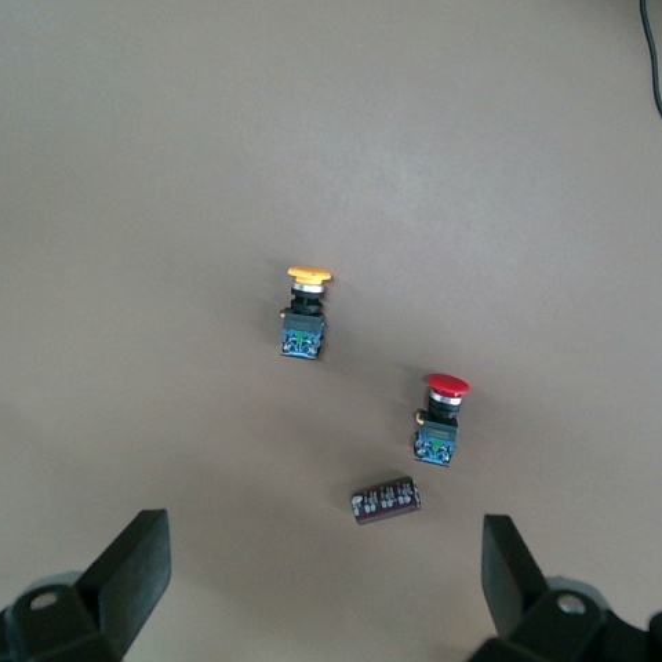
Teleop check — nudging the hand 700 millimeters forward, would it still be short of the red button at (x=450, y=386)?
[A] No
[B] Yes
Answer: [A]
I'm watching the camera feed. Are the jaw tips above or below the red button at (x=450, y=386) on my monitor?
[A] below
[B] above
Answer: [A]
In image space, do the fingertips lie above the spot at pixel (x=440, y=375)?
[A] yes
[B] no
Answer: [B]
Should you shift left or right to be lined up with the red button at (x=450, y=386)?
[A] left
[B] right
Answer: [B]
